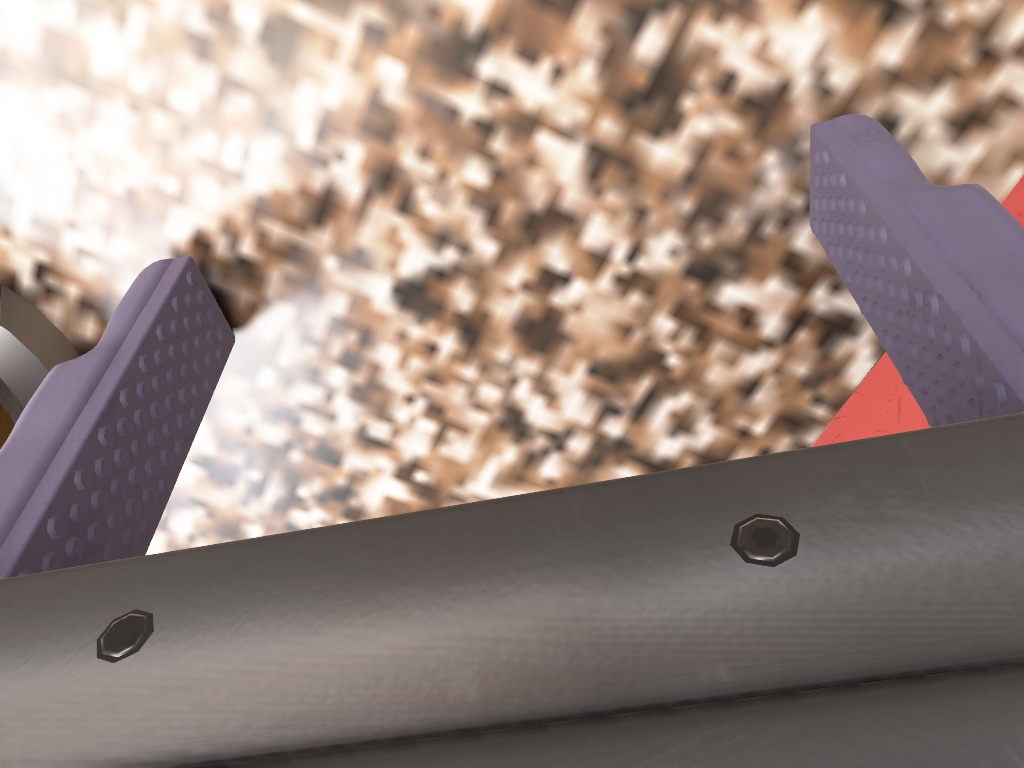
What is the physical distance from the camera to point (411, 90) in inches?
5.51

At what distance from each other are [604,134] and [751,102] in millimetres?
25

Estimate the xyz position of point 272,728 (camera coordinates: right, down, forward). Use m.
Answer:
(-0.016, 0.024, 0.057)

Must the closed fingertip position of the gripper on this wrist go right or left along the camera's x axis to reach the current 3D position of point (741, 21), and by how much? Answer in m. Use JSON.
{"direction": "right", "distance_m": 0.039}

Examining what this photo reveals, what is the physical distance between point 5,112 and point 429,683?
13.9cm

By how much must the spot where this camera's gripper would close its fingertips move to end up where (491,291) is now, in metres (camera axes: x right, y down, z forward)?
(-0.001, 0.009, 0.008)

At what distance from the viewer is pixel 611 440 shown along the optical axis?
0.574ft

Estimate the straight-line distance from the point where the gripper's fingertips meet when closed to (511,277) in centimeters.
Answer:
0.9

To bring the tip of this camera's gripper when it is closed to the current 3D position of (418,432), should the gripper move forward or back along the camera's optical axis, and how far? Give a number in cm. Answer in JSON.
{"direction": "forward", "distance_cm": 2.5}

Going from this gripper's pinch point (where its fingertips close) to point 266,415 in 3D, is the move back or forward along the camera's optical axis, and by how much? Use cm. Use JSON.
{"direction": "forward", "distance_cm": 2.4}

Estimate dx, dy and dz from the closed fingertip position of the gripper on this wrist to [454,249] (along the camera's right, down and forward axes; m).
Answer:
(-0.008, 0.001, 0.004)

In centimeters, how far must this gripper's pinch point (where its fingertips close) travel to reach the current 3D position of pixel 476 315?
1.7

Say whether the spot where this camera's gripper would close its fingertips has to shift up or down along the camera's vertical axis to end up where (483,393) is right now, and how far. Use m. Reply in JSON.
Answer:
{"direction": "down", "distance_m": 0.028}

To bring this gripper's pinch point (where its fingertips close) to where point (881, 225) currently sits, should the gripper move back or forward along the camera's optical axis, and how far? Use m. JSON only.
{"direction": "back", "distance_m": 0.039}

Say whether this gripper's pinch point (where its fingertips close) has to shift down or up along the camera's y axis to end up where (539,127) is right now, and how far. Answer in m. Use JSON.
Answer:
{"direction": "up", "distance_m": 0.018}

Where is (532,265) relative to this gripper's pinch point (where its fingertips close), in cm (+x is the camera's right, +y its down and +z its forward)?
(0.6, 0.4, 0.5)

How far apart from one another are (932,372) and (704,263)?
0.057m

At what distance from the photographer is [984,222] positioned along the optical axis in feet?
0.341

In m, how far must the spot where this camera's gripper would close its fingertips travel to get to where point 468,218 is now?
0.007

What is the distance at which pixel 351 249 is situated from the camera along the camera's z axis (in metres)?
0.155
